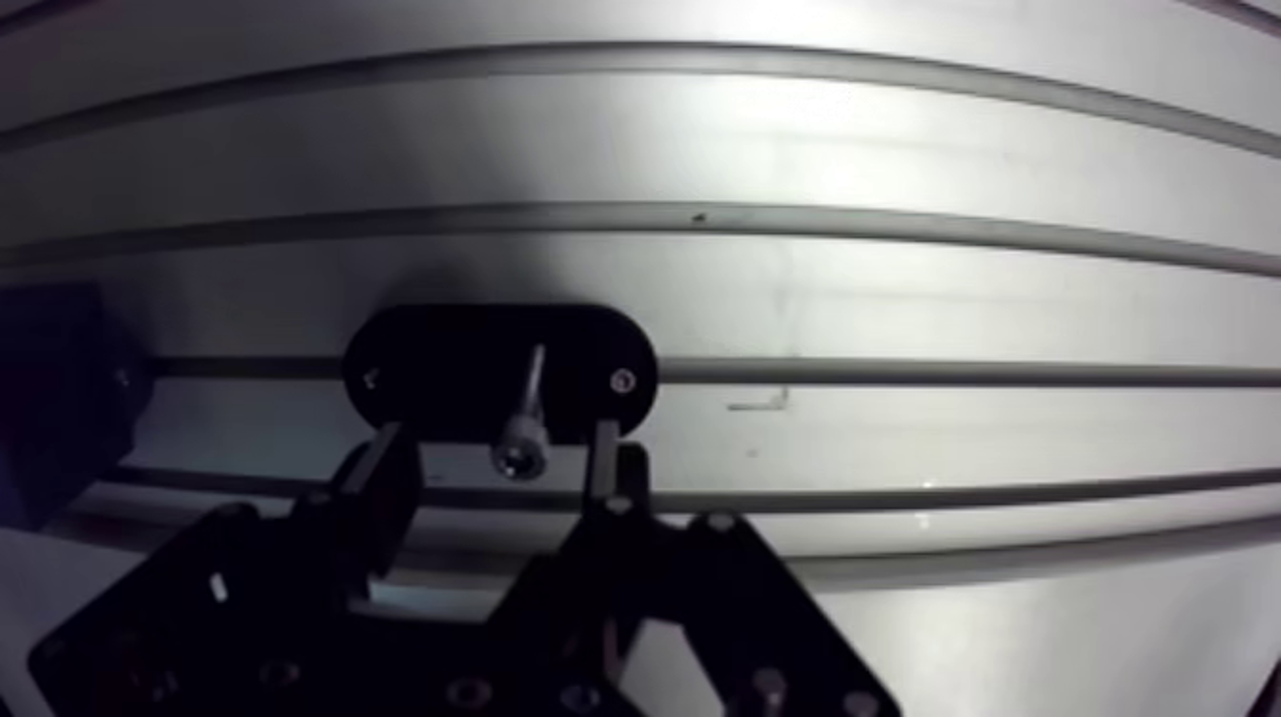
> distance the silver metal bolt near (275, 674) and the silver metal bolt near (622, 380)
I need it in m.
about 0.159 m
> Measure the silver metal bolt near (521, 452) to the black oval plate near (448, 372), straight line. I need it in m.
about 0.051 m
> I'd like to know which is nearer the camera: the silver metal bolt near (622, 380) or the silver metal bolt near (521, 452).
the silver metal bolt near (521, 452)
